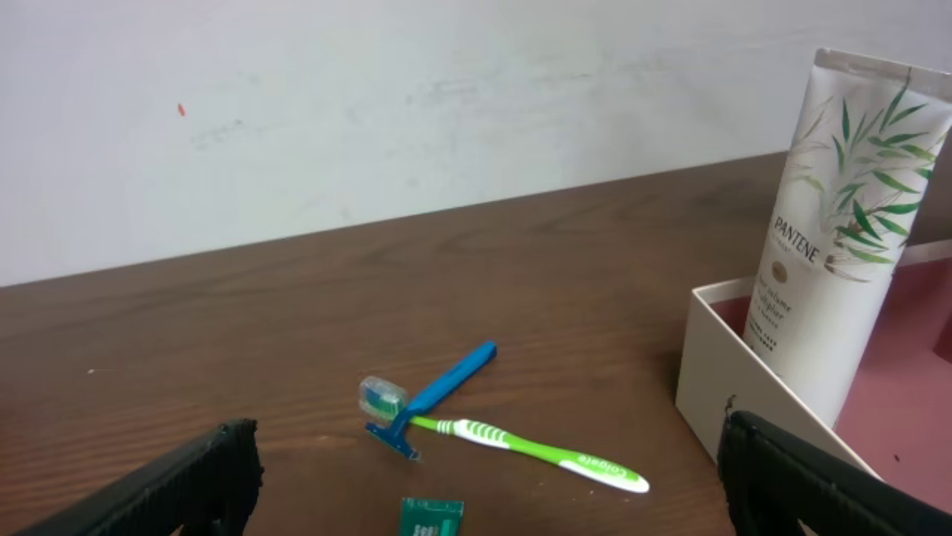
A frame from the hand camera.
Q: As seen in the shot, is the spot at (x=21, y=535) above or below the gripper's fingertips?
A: below
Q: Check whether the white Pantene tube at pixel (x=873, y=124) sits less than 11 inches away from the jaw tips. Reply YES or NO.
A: YES
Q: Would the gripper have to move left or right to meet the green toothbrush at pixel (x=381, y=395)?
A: left
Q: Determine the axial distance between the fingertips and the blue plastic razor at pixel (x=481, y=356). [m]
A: 0.226 metres
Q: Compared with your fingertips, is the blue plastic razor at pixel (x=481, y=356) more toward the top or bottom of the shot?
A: top
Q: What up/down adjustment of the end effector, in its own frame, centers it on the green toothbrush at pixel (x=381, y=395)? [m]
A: 0.143 metres down
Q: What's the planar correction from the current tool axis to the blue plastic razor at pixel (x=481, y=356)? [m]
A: 0.001 metres right, 0.146 metres down
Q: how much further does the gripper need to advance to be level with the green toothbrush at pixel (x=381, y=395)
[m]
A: 0.179 metres
